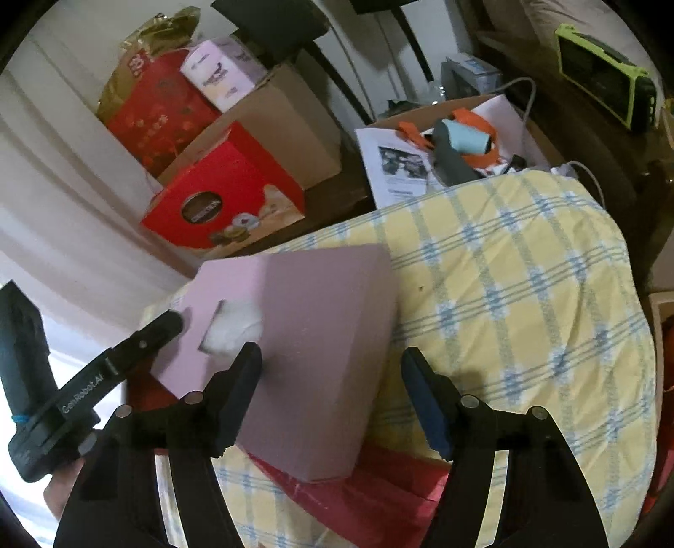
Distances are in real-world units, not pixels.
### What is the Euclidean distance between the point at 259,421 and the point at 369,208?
45.2 cm

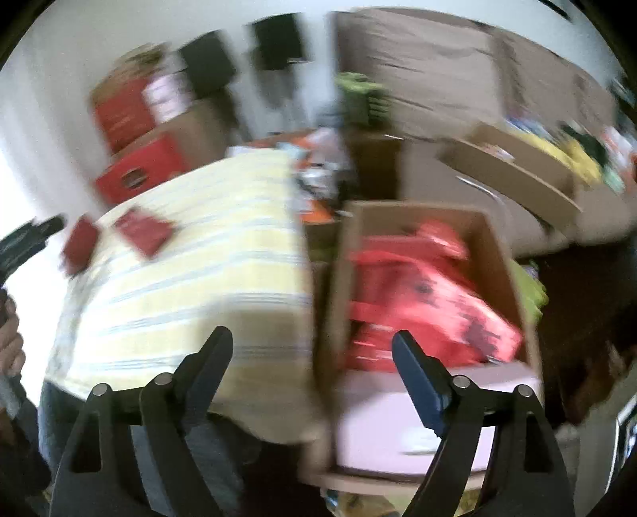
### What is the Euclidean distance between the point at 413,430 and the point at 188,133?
87.8 cm

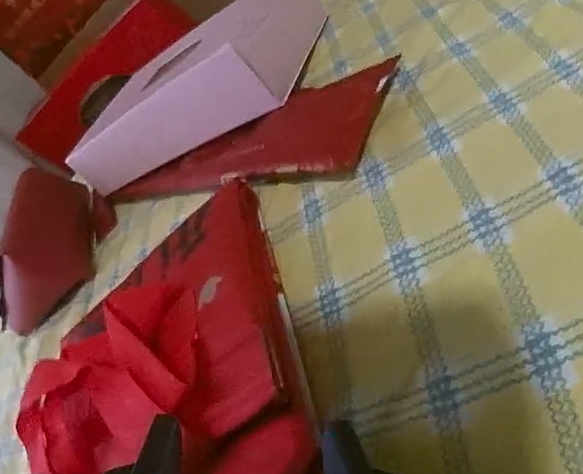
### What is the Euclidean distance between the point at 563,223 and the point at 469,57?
9.8 cm

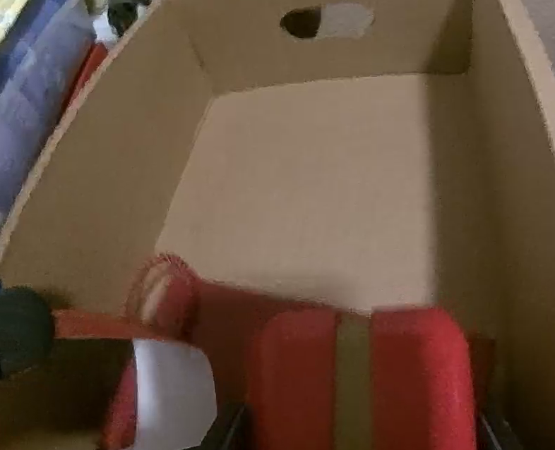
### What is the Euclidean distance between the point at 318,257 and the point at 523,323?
12.5 cm

